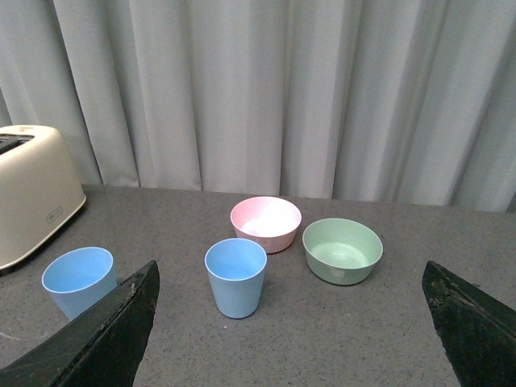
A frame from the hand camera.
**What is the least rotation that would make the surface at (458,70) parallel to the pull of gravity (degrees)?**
About 0°.

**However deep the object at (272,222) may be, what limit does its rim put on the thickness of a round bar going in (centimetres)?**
About 11.6cm.

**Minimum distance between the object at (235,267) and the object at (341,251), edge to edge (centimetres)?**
About 7.5cm.

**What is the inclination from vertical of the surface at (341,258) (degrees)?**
About 86°.

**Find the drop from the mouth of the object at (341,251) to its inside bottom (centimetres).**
About 4.7cm.

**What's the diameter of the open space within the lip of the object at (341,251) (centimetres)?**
About 11.6cm.

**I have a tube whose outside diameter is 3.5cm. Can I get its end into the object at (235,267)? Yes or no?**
Yes.

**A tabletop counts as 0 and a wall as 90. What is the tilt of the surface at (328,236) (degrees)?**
About 70°.

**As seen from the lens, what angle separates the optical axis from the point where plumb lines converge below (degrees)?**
About 60°.

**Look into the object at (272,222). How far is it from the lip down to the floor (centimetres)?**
About 4.4cm.

